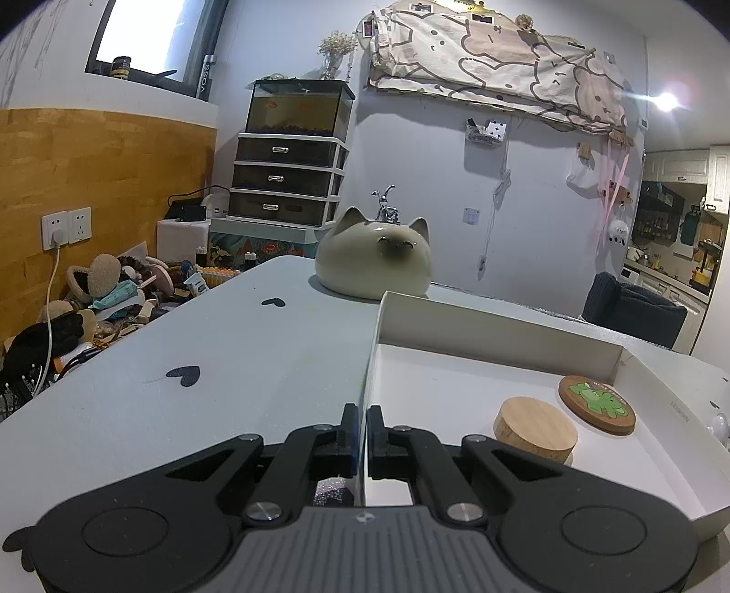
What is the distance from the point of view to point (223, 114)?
3.533 feet

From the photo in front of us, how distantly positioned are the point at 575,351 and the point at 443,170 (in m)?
0.930

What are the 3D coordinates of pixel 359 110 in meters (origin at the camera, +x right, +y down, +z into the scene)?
(-0.016, -0.789, 1.027)

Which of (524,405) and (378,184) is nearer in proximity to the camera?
(524,405)

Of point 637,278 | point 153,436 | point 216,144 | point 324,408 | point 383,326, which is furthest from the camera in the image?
point 637,278

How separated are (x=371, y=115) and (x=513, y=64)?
56.5cm

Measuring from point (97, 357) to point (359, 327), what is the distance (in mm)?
274

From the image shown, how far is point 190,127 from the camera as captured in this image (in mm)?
952

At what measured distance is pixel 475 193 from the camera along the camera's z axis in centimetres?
107.9

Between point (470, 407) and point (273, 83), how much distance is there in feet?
3.668

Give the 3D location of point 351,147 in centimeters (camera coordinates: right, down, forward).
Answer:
(-4.2, -65.9, 108.6)

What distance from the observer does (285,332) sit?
0.341 metres

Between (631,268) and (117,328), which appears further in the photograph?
(631,268)

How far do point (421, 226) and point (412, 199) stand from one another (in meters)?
0.715

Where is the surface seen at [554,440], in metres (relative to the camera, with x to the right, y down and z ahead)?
(0.135, 0.077, 0.207)

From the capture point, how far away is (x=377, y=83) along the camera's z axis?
93.6 centimetres

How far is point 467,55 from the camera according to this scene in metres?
0.849

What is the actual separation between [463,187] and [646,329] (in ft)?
2.490

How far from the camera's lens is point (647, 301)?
678 mm

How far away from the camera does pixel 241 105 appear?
1056mm

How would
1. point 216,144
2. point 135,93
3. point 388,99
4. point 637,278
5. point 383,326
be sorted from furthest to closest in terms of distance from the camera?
point 637,278 → point 216,144 → point 388,99 → point 135,93 → point 383,326

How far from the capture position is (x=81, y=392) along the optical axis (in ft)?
0.619
